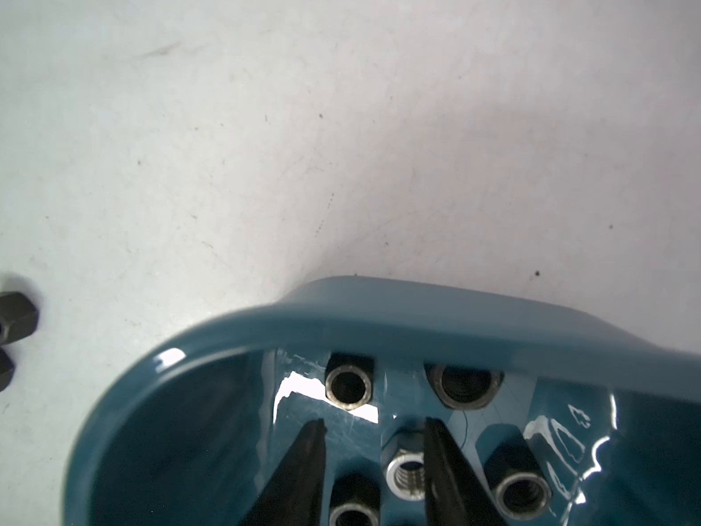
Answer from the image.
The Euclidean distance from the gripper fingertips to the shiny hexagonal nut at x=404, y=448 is 24mm.
